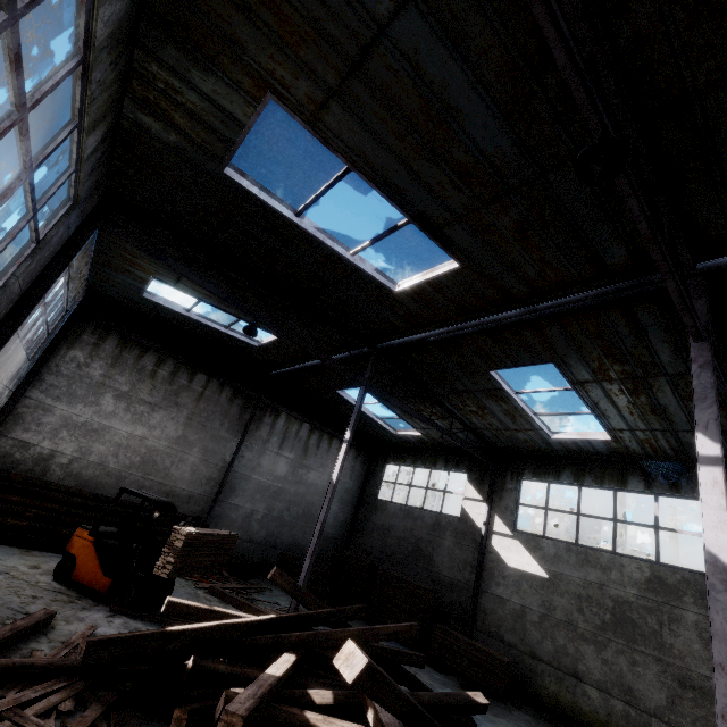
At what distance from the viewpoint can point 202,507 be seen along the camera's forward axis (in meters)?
15.6

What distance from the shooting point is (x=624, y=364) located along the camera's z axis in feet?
28.4

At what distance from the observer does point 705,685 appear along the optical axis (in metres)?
8.97

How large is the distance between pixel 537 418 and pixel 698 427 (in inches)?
303

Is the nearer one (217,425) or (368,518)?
(217,425)

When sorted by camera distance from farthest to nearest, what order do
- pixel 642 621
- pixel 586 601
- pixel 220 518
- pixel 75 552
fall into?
pixel 220 518
pixel 586 601
pixel 642 621
pixel 75 552

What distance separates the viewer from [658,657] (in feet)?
32.0

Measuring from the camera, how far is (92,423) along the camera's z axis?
13562mm

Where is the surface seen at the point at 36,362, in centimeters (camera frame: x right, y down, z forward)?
(-1138, -2, 1266)

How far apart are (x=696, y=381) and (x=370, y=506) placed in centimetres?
1720

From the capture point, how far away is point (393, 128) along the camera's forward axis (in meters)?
5.02

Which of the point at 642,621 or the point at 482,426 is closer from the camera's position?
the point at 642,621

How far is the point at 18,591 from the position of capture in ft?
25.3

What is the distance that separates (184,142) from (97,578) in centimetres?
975

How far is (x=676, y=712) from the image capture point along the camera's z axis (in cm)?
910

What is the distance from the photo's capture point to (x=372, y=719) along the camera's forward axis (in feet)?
14.8

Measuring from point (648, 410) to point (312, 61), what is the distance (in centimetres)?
1105

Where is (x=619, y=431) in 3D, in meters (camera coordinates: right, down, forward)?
(7.85, 2.07, 11.14)

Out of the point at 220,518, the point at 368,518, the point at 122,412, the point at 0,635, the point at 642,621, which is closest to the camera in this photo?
the point at 0,635

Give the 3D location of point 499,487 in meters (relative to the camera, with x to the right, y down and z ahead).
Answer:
(5.69, 5.21, 15.23)

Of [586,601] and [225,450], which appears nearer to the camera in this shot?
[586,601]

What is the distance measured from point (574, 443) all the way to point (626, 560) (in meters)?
3.69

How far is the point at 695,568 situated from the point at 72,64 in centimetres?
5972
